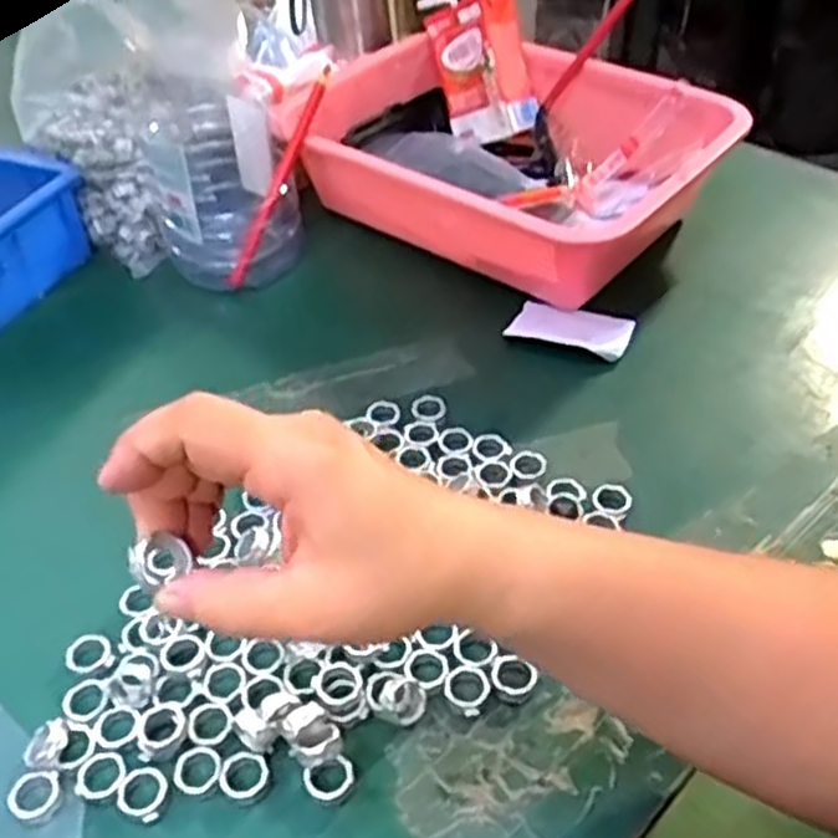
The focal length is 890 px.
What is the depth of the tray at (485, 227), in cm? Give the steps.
Edge pixels: (331, 78), (682, 219)
True span ≈ 28.1 cm
Span in the image = √((682 − 331)² + (219 − 78)²) = 378 px
Distance from the camera = focal length × true span / span in the image = 890 × 28.1 / 378 = 66.2 cm
